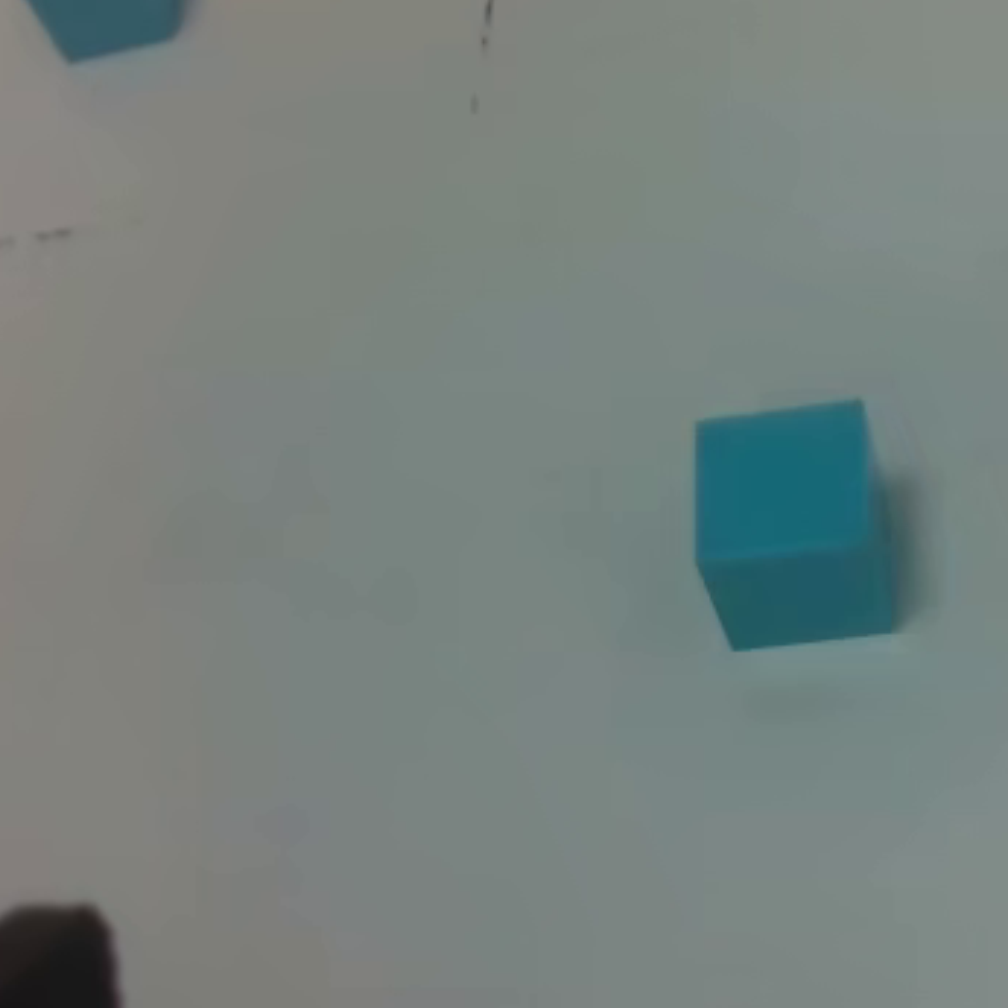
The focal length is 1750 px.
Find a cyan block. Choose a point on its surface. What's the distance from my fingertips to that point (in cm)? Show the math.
Where the fingertips would meet: at (766, 974), depth ≈ 12.0 cm
Cyan block: at (793, 504), depth ≈ 39.0 cm
Forward = object depth − fingertip depth = 39.0 − 12.0 = 27.0 cm
Right of the fingertips ≈ 1.7 cm
Down from the fingertips ≈ -3.5 cm
Distance = √(forward² + right² + down²) = √(27.0² + 1.7² + (-3.5)²) = 27.3 cm
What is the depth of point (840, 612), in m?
0.402
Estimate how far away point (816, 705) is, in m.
0.404
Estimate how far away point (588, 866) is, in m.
0.388
